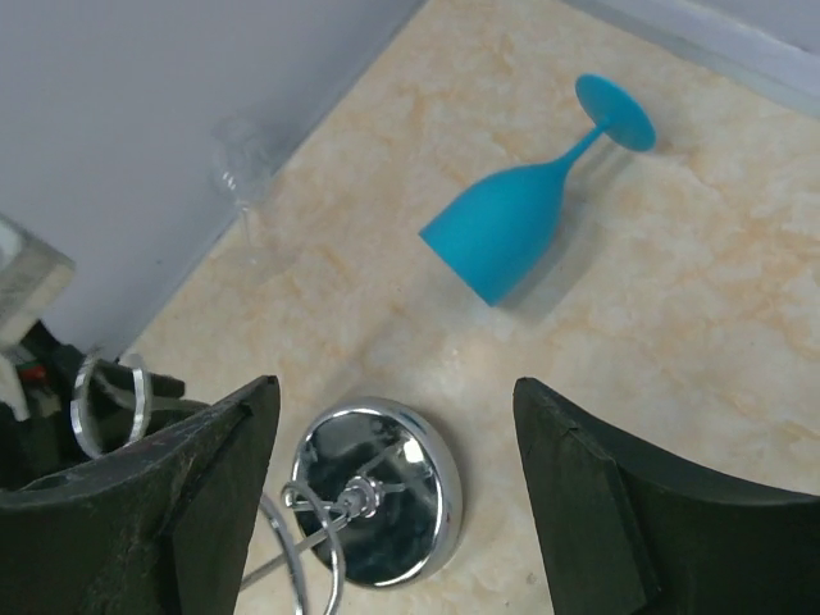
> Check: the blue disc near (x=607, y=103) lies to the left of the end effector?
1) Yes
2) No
2
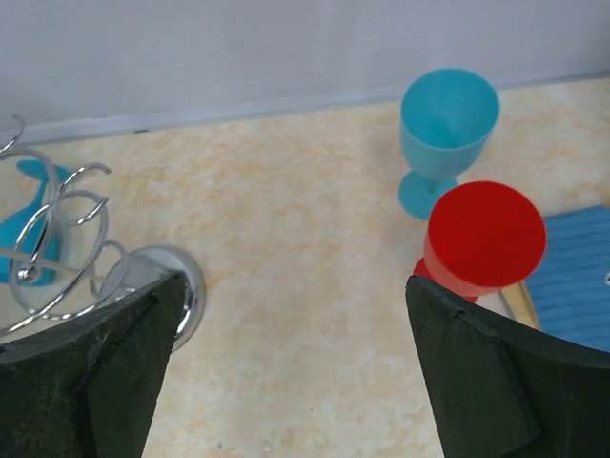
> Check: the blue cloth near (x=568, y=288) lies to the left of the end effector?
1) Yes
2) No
2
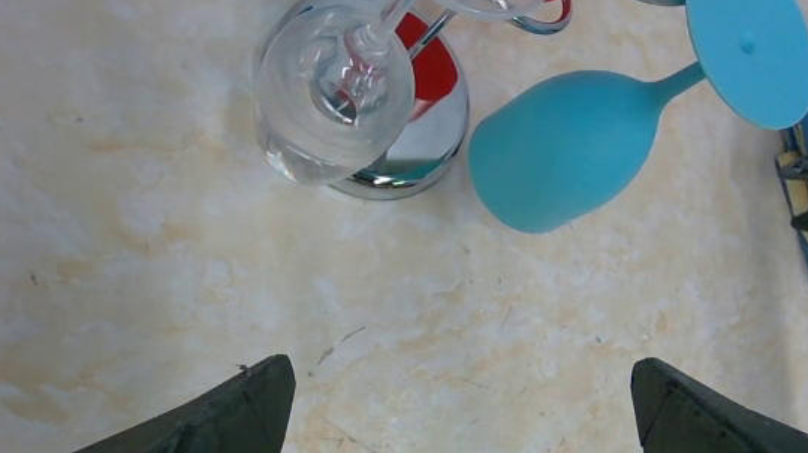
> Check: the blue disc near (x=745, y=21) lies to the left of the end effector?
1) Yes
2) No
2
